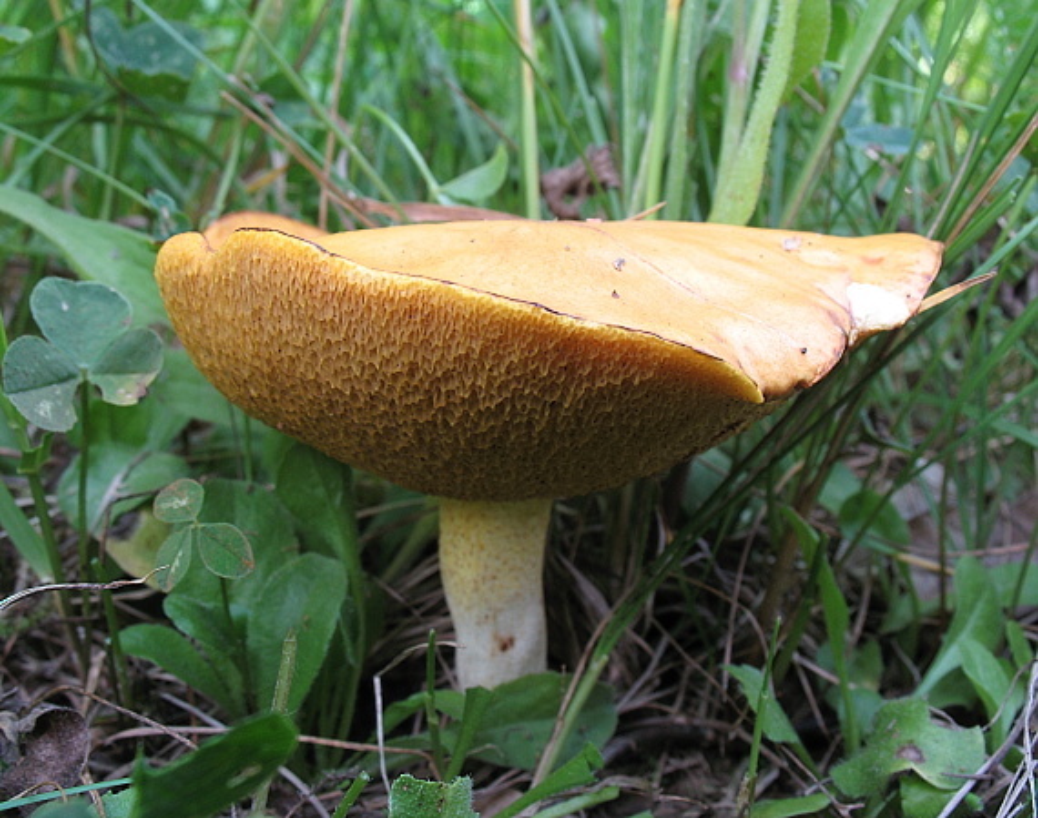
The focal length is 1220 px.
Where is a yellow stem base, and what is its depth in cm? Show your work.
Pixel: (496, 587)
Edge pixels: (490, 503), (499, 684)
Apparent size = sqrt((499 - 490)^2 + (684 - 503)^2) = 181 px
Real size ≈ 2.7 cm
Distance from the camera = focal length * real size / apparent size = 1220 * 2.7 / 181 = 18.2 cm
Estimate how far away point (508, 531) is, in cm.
17.8
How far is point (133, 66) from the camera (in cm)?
22.6
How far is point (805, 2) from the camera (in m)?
0.19
